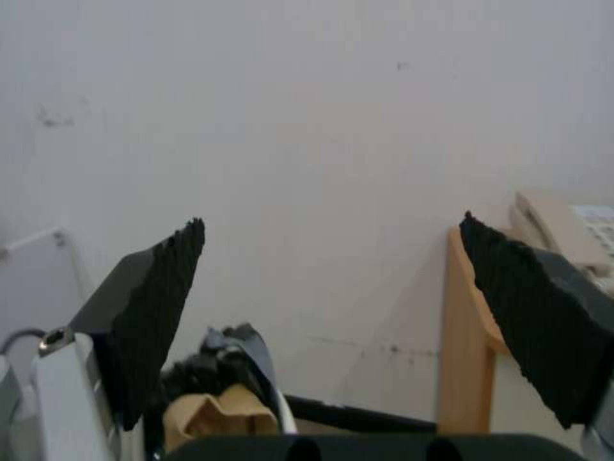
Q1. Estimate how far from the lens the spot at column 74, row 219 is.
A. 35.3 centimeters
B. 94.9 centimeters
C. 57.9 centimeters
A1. B

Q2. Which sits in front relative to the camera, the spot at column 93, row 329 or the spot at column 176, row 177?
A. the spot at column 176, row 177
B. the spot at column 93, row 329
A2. B

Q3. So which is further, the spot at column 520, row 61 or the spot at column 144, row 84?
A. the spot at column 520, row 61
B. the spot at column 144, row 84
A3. B

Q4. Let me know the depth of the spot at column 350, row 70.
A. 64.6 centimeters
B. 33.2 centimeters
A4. A

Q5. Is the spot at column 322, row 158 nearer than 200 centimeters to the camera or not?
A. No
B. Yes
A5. B

